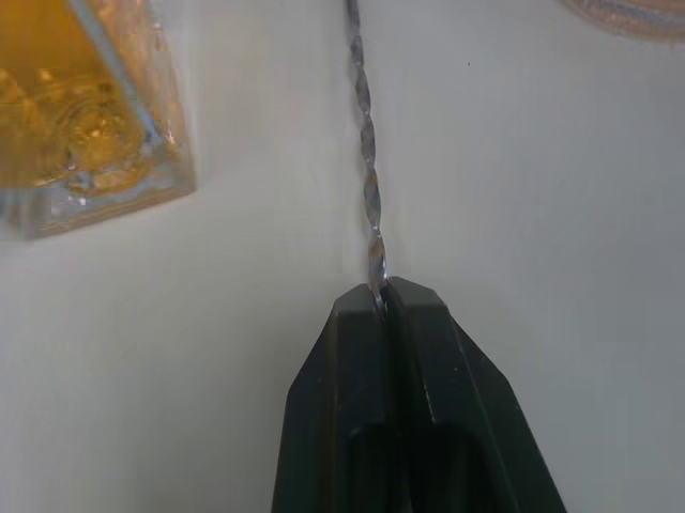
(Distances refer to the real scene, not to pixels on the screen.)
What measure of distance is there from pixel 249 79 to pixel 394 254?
94 millimetres

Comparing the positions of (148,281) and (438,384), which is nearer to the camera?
(438,384)

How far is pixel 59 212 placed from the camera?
0.400 feet

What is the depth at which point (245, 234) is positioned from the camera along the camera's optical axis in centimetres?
12.5

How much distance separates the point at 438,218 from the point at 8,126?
11.0cm

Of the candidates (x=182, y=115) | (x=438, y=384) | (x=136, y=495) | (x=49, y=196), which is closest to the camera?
(x=438, y=384)

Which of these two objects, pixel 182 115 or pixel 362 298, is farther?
pixel 182 115

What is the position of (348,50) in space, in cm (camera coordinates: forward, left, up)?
(15.8, -0.2, 7.7)

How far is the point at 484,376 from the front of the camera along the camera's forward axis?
0.213ft

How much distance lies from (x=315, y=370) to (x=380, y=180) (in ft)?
0.246

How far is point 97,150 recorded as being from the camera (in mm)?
110

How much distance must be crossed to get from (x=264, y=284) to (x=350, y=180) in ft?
0.137

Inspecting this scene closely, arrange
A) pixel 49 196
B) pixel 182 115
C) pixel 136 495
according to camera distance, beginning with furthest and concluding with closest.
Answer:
pixel 182 115 > pixel 49 196 > pixel 136 495

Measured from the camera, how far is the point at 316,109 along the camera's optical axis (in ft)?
0.479

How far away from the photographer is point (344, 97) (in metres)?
0.147

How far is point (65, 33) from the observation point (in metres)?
0.090

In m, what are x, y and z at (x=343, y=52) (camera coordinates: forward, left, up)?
(0.158, 0.000, 0.076)

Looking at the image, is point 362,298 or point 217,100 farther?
point 217,100

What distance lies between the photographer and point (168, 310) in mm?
115

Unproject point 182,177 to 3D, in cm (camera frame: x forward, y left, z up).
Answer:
(12.6, 4.8, 2.3)

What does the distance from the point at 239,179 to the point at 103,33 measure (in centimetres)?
5.3

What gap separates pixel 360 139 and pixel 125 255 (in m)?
0.081

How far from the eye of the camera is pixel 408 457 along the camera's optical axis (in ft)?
0.212
